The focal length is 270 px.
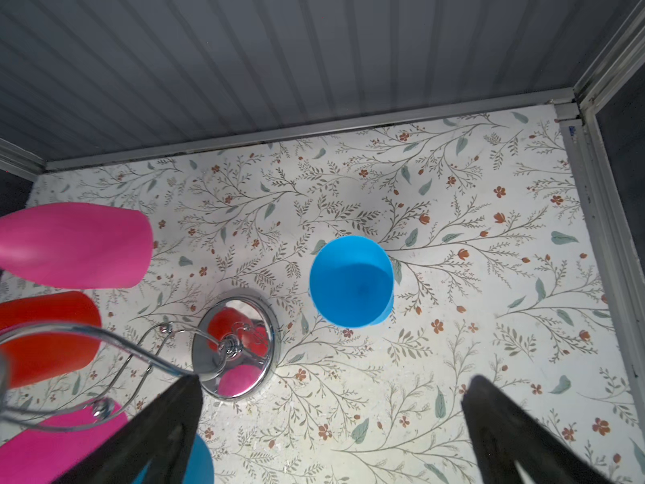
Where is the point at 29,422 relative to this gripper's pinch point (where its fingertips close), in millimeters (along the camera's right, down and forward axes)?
(-188, 59, 87)

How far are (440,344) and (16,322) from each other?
46.1cm

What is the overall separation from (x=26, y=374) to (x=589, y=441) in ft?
1.95

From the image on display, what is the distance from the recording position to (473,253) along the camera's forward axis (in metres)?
0.39

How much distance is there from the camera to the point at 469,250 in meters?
0.39

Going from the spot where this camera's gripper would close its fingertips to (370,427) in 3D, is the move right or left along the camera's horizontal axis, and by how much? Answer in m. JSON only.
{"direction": "right", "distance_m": 0.062}

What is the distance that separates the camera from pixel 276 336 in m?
0.42

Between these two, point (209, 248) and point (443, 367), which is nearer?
point (443, 367)

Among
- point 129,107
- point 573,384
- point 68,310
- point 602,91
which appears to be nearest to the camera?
point 68,310

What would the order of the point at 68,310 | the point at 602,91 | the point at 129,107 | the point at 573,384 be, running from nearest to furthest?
the point at 68,310, the point at 573,384, the point at 602,91, the point at 129,107

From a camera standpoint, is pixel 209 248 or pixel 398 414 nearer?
pixel 398 414

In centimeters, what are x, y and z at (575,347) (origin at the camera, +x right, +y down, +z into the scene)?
(31.8, 12.4, 32.9)

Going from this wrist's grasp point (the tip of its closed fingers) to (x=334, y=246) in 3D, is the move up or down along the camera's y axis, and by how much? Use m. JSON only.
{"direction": "up", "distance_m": 0.044}

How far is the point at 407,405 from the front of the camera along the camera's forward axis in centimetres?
36.2

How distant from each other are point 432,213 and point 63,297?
0.48 meters

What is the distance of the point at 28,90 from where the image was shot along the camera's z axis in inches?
19.65

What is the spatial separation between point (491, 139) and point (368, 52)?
0.769ft

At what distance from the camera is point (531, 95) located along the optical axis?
437 mm

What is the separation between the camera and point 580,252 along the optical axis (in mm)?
353

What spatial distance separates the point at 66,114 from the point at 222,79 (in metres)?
0.36

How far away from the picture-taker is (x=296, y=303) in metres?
0.44

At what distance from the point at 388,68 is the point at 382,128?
0.09 metres

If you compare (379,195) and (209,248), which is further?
(209,248)

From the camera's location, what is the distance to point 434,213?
418 mm

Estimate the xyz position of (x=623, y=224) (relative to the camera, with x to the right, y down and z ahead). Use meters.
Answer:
(0.442, -0.024, 0.379)

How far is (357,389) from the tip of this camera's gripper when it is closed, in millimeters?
326

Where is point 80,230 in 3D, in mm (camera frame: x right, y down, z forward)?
(-215, -10, 250)
